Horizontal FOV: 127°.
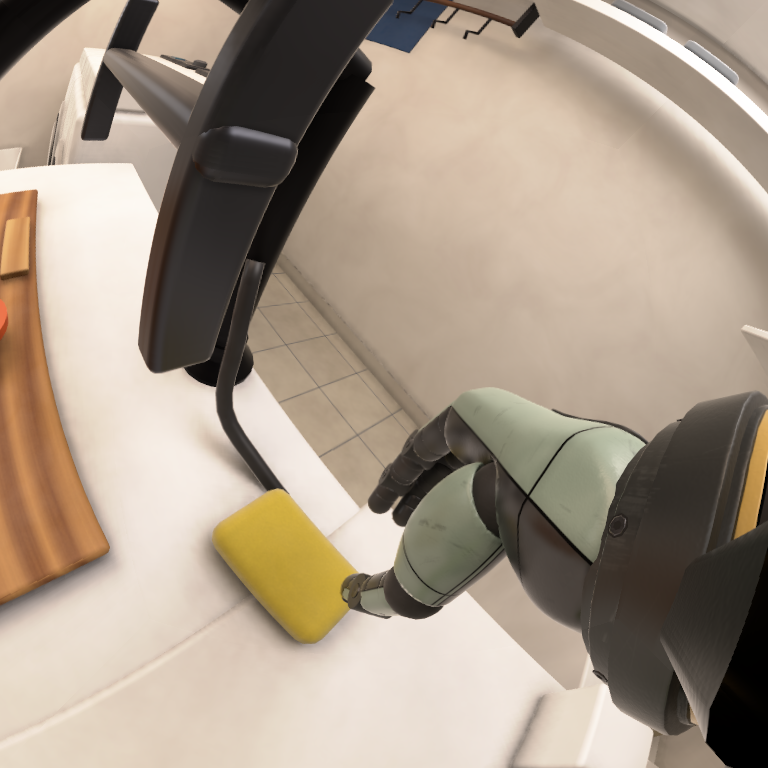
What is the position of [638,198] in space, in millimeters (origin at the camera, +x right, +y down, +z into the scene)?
(1038, -757, 1006)

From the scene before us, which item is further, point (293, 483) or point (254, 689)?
point (293, 483)

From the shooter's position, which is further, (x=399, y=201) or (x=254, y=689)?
(x=399, y=201)

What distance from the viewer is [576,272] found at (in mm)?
1260

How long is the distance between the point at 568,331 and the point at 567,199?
57.8 centimetres

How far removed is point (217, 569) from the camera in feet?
0.744

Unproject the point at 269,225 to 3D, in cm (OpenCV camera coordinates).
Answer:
(-9.1, -12.6, 24.6)

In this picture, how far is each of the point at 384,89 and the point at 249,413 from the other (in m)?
2.016

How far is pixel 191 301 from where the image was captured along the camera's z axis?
14.5 centimetres

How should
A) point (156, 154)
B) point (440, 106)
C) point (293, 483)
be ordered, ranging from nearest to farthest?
point (293, 483), point (156, 154), point (440, 106)

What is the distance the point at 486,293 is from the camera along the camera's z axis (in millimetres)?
1519

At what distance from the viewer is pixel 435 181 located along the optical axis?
1489mm

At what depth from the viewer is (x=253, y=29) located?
6.4 centimetres

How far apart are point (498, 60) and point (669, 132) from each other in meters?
0.862

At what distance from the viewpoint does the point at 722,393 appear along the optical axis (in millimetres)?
978

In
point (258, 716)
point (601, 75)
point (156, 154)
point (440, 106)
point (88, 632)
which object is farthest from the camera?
point (440, 106)

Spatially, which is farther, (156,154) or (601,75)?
(601,75)

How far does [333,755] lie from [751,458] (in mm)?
316

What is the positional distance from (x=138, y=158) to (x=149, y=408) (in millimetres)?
748

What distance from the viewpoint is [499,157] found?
1284 millimetres

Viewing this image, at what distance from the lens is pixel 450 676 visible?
0.249 m

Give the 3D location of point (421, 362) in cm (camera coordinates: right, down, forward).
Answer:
(19.7, -11.3, 181.5)

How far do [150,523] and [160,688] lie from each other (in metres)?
0.131
